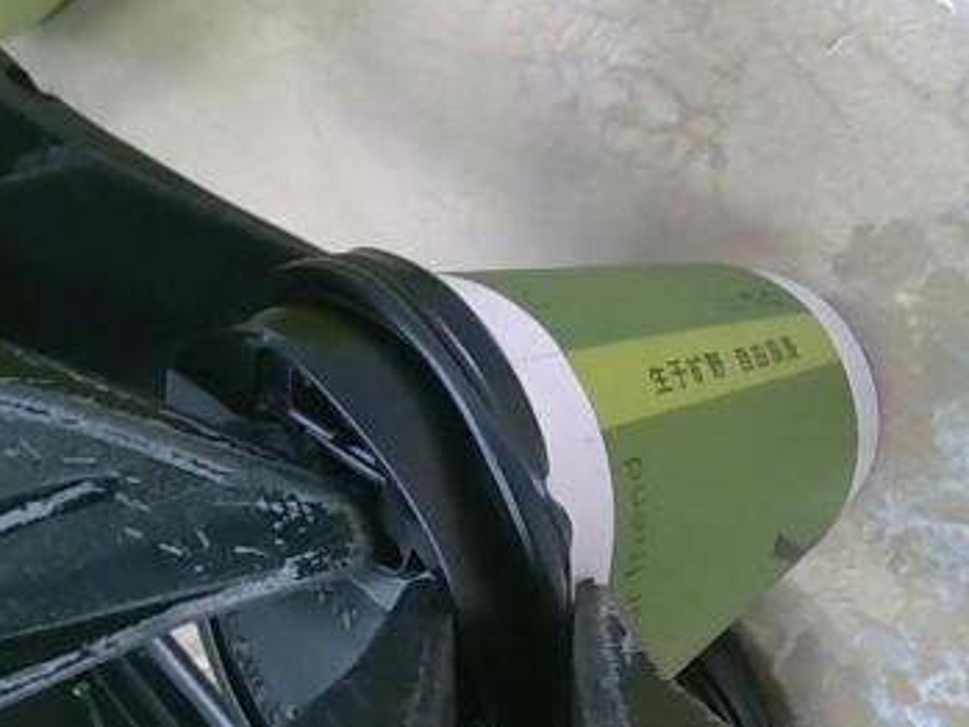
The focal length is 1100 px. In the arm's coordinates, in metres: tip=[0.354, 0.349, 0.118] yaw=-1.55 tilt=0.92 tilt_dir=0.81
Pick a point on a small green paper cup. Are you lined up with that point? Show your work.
Small green paper cup: at (703, 395)
Going straight down, the gripper lands at: (826, 476)
Error right in the picture ≈ 0.001 m
Error up in the picture ≈ 0.023 m
Picture right, in the arm's axes = (cos(yaw), sin(yaw)) = (cos(-1.55), sin(-1.55)) = (0.021, -1.000)
Picture up, in the arm's axes = (-sin(yaw), cos(yaw)) = (1.000, 0.021)
Move = error right × picture right + error up × picture up = 0.001 × (0.021, -1.000) + 0.023 × (1.000, 0.021) = (0.023, -0.001) m
Target = tip + move = (0.354, 0.349) + (0.023, -0.001) = (0.377, 0.348) m
Length of the move = √(0.023² + (-0.001)²) = 0.023 m
Lined up (within 0.02 m)? 0.023 ≥ 0.02, so no
